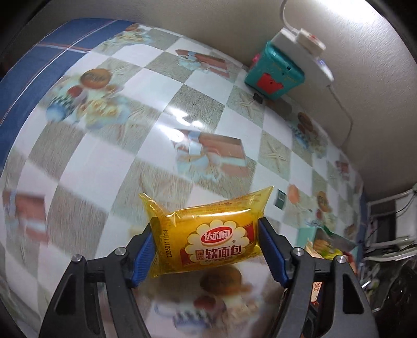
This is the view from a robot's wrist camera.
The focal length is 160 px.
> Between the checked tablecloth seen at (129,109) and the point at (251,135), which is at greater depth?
The point at (251,135).
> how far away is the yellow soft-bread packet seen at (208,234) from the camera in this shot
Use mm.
96 mm.
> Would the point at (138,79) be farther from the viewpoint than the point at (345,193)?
No.
